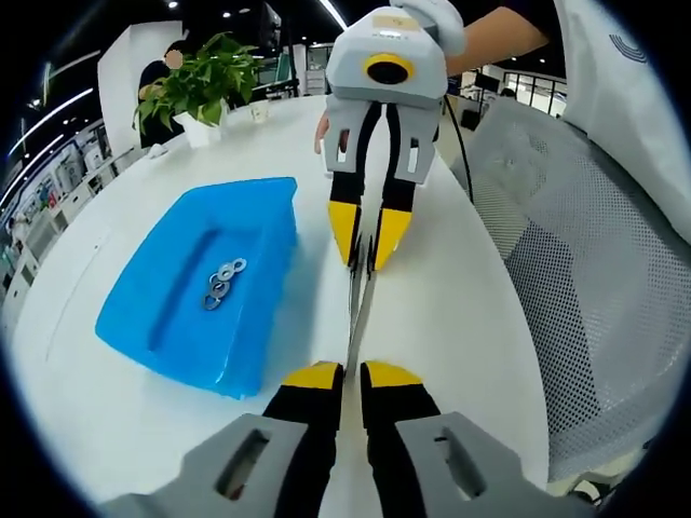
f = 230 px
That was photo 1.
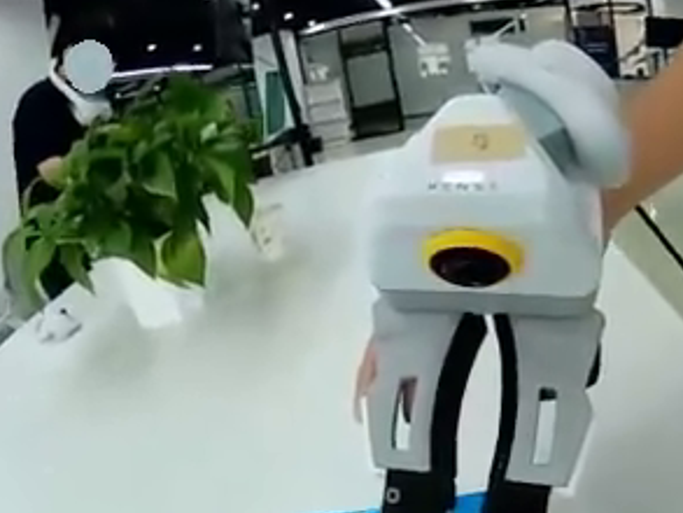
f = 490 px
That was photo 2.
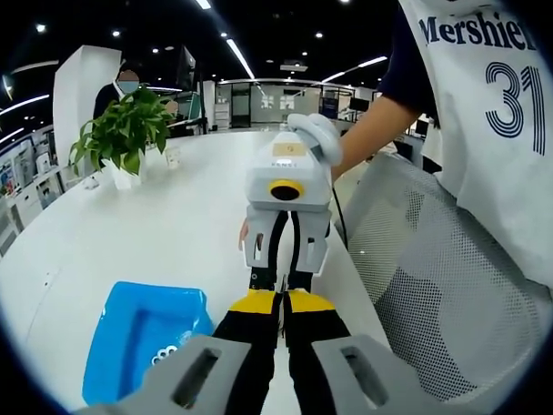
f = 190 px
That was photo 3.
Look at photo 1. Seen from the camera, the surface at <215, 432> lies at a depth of 88 mm.
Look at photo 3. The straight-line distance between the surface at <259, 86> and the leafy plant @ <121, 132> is 5937 mm.
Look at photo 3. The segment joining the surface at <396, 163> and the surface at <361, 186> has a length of 84 mm.
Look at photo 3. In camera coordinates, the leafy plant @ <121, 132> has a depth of 356 mm.
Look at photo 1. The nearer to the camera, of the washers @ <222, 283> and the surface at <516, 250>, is the washers @ <222, 283>.
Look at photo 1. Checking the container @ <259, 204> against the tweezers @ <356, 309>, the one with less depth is the tweezers.
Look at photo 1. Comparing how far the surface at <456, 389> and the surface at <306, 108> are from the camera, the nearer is the surface at <456, 389>.
